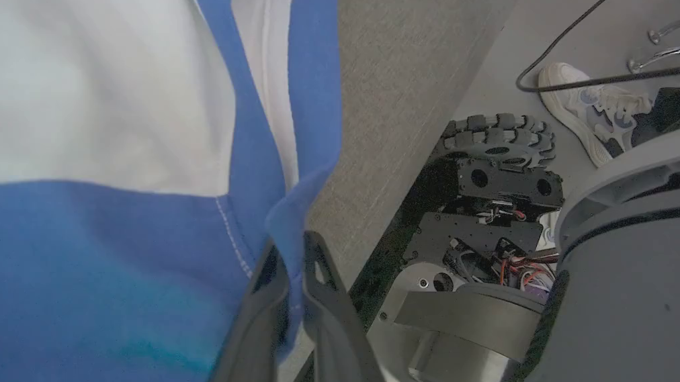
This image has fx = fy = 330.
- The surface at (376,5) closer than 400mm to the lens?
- Yep
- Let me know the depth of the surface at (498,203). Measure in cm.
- Roughly 39.7cm.
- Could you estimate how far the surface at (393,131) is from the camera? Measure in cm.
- It's 19.6cm away.
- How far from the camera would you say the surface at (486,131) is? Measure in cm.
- Estimated at 41.4cm.
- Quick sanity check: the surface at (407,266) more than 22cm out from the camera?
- Yep
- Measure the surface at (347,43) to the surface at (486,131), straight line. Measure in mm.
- That's roughly 294mm.
